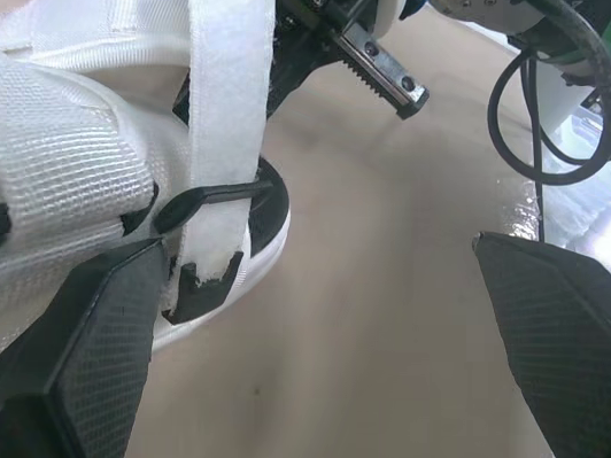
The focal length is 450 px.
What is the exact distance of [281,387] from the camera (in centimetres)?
15.1

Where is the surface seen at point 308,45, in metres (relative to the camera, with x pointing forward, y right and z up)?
(0.173, 0.001, 0.070)

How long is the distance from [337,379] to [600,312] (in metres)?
0.109

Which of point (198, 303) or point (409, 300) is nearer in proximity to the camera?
point (198, 303)

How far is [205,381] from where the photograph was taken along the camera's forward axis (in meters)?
0.142

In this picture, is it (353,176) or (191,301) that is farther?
(353,176)

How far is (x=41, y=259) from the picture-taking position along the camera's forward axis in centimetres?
7.4

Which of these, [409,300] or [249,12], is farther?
[409,300]

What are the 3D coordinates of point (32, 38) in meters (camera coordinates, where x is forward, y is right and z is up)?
(0.121, -0.076, 0.053)

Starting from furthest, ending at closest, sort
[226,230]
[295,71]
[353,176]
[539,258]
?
[353,176]
[295,71]
[226,230]
[539,258]

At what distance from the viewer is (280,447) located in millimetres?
137

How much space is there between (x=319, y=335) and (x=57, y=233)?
115mm

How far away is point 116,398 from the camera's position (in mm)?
70

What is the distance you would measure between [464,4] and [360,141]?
94 millimetres

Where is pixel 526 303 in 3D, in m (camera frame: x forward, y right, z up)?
(0.083, 0.040, -0.013)

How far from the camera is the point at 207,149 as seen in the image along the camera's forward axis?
0.333 ft

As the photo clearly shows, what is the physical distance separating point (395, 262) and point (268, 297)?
0.073m

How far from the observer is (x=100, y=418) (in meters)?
0.065

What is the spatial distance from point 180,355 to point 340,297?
2.84 inches

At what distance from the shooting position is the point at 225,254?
0.116 metres

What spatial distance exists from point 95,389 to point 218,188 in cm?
5.3

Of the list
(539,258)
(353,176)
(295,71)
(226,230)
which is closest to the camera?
(539,258)

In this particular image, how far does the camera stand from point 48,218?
0.071 metres
